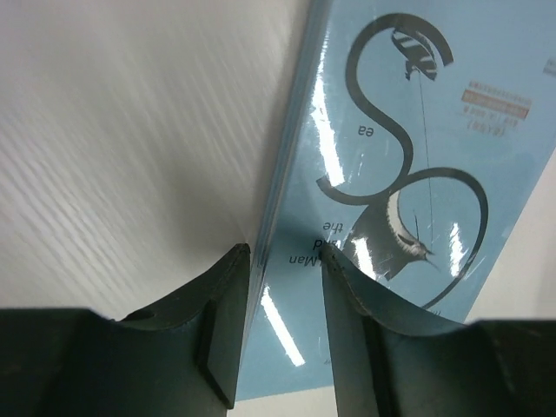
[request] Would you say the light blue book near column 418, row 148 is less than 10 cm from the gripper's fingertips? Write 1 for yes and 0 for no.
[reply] 1
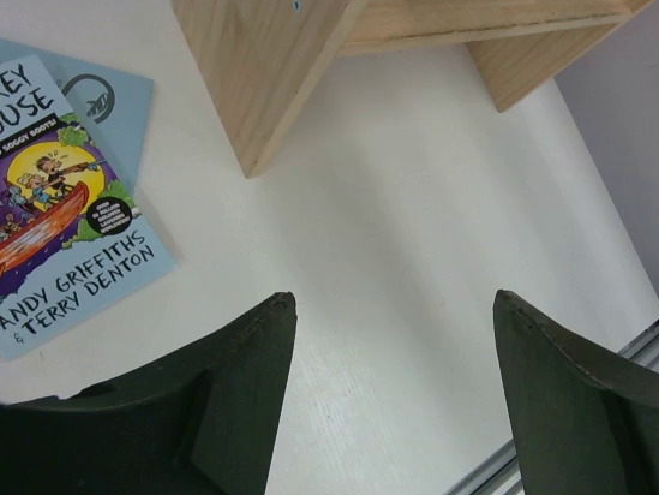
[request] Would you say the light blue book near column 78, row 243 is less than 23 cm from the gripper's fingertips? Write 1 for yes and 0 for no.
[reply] 0
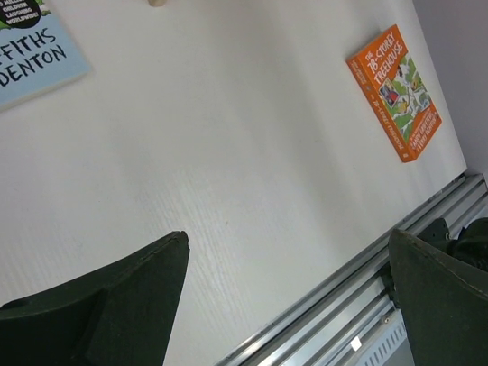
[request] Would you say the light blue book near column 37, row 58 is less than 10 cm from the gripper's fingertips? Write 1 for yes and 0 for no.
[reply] 0
